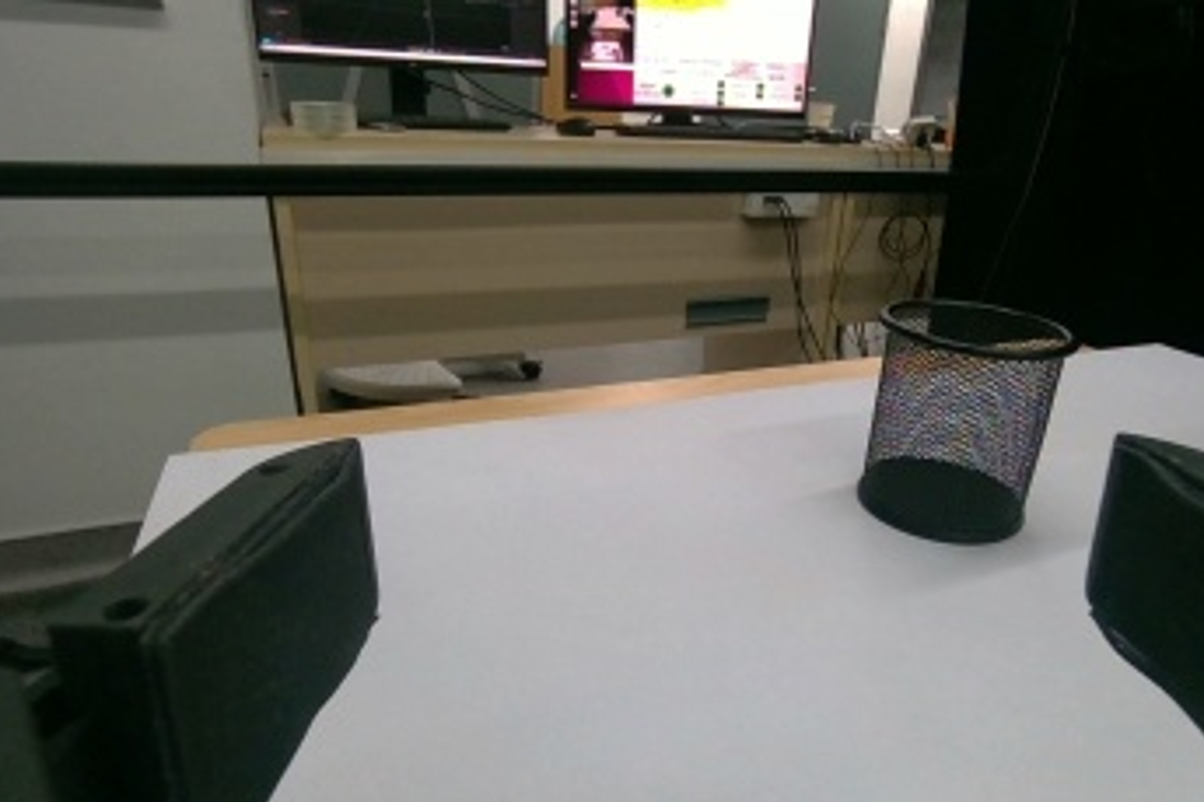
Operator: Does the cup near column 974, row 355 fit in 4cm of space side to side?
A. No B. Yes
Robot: A
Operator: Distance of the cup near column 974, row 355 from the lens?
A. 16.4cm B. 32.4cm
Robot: B
